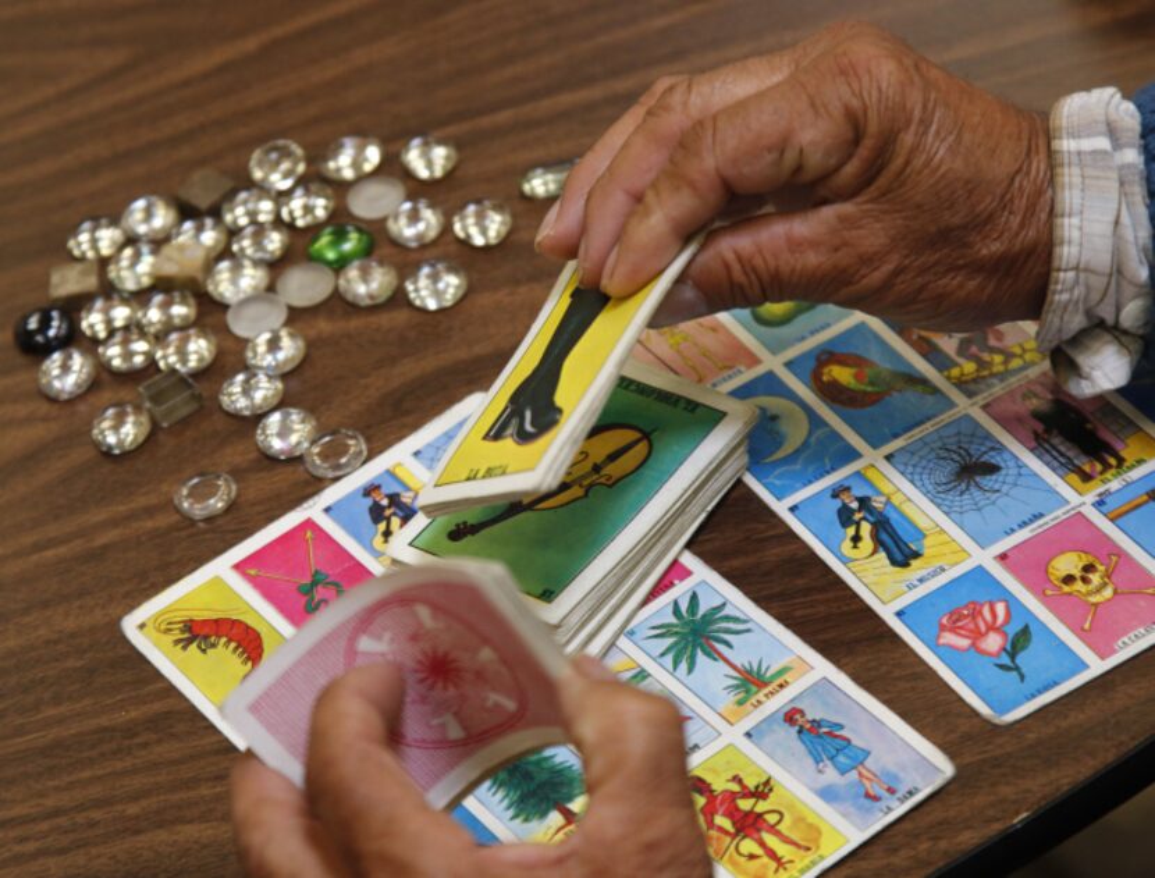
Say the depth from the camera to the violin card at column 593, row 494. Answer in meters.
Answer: About 0.53m.
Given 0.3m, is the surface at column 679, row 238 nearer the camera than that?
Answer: No.
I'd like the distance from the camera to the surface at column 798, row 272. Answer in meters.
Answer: About 0.53m.
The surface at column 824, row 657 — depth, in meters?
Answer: About 0.51m.
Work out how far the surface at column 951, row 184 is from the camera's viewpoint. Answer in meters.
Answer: About 0.53m.
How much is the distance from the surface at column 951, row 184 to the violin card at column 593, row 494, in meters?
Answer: About 0.12m.
